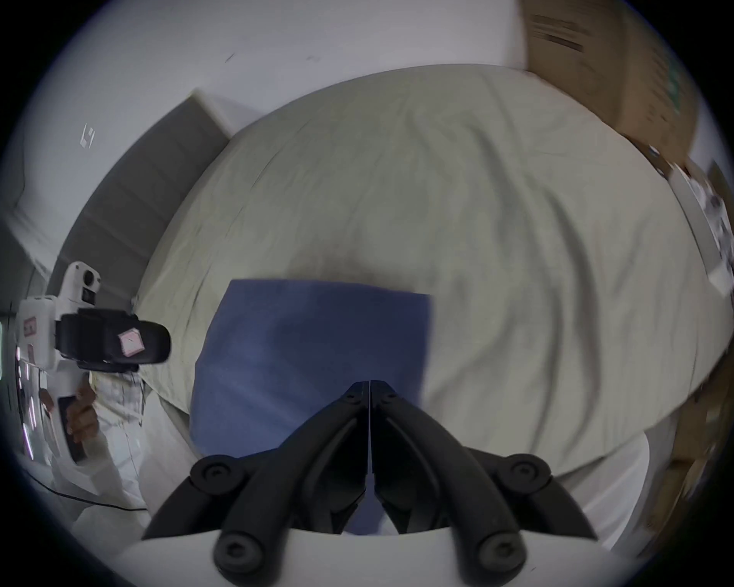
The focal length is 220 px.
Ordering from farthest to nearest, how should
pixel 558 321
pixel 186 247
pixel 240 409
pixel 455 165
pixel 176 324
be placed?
pixel 186 247
pixel 176 324
pixel 455 165
pixel 240 409
pixel 558 321

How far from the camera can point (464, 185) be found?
0.730ft

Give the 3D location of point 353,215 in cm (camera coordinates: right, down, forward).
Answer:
(-1.6, -9.3, 25.0)

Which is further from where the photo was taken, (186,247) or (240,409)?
(186,247)

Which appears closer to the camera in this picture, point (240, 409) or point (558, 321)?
point (558, 321)

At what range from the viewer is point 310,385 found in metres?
0.173

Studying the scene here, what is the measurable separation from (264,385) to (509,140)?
1.516 ft

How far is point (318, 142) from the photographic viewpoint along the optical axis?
371 mm

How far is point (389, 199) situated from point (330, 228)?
0.079 m

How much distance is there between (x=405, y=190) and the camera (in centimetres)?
24.4

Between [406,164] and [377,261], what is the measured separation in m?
0.159

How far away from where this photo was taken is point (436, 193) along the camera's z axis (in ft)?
0.752

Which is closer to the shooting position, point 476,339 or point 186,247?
point 476,339

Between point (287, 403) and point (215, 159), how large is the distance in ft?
3.490

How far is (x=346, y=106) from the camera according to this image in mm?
444

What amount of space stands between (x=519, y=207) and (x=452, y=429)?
22.9 centimetres

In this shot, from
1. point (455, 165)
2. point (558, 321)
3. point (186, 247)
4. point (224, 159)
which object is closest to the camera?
point (558, 321)

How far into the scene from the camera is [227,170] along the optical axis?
499 mm

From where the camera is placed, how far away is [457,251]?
0.194 meters

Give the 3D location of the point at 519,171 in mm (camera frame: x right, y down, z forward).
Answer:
(197, -158, 208)

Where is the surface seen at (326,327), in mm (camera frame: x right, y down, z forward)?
(-36, 30, 187)

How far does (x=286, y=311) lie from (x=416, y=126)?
36.5 cm

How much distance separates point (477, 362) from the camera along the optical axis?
15.2cm
